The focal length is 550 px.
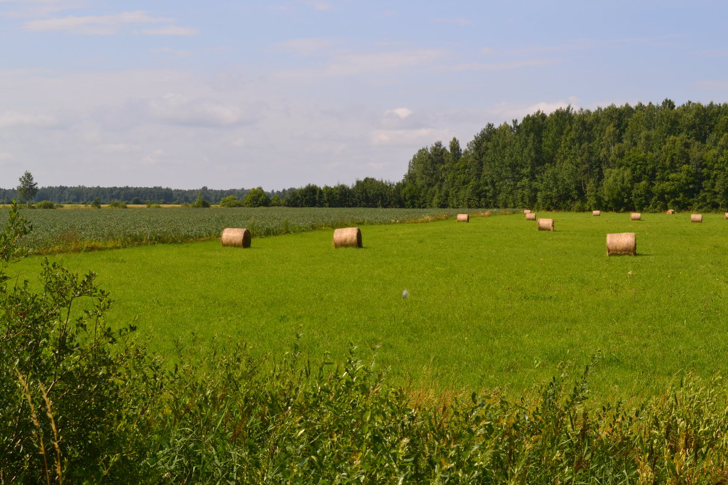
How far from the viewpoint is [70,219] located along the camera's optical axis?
50625mm

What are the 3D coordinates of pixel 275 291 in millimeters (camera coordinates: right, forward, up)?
(-2639, 16375, -1460)

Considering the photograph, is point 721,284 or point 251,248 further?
point 251,248

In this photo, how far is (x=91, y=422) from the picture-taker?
4.35 m

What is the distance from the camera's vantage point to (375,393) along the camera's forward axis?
5363 millimetres

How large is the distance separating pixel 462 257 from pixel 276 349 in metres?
15.7

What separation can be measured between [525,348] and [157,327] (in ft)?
25.4

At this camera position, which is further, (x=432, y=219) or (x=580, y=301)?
(x=432, y=219)

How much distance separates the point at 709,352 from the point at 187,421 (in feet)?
31.5

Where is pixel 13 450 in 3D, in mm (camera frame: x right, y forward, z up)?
(-2449, 3828, -1452)

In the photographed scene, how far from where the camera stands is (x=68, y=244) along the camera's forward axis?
2798cm

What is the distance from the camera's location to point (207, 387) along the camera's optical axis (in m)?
5.57

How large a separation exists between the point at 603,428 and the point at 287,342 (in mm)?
6430

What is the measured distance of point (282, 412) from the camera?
5320mm

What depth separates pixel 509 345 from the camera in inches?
426

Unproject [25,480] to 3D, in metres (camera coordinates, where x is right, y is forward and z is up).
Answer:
(-2.53, 4.10, -1.78)

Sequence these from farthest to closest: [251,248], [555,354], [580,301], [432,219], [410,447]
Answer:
1. [432,219]
2. [251,248]
3. [580,301]
4. [555,354]
5. [410,447]

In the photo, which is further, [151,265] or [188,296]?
[151,265]

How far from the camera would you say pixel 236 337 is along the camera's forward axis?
35.1 ft

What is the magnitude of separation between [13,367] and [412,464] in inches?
114

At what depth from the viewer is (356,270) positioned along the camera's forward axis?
20547mm

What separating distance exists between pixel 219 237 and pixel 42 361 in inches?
1253

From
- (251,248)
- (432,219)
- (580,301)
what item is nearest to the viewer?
(580,301)
